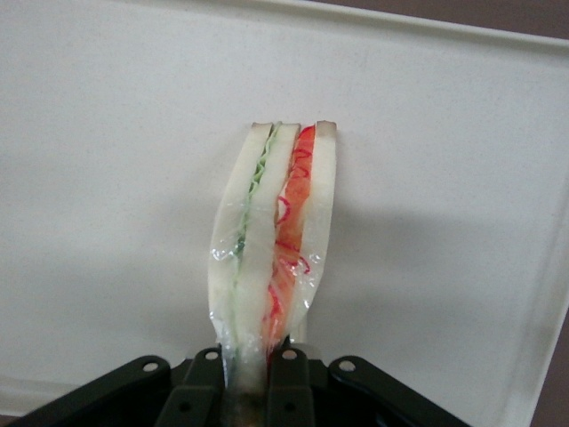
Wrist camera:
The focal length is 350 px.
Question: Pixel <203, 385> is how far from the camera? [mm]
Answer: 98

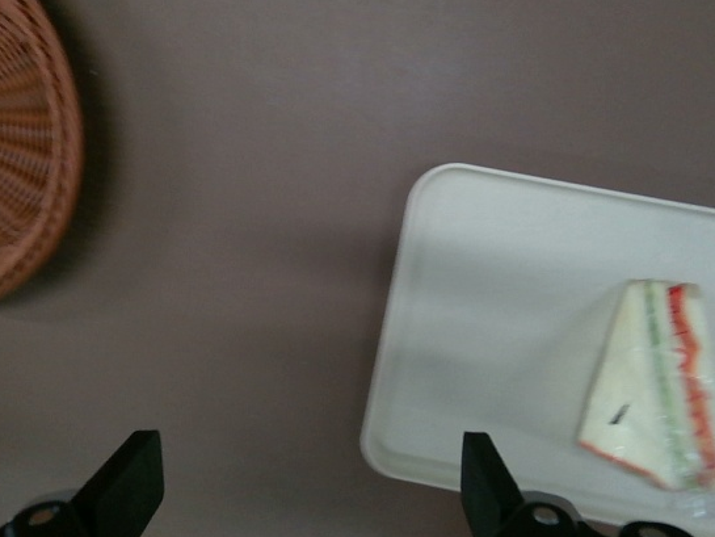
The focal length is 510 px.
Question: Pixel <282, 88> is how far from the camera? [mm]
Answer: 378

